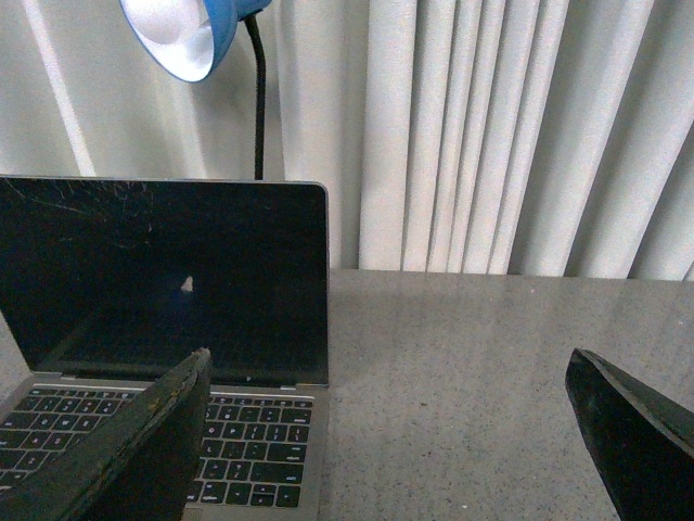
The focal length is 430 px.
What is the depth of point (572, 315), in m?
0.55
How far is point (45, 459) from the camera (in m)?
0.36
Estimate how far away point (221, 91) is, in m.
0.53
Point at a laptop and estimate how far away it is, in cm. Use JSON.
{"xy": [128, 276], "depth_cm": 36.8}
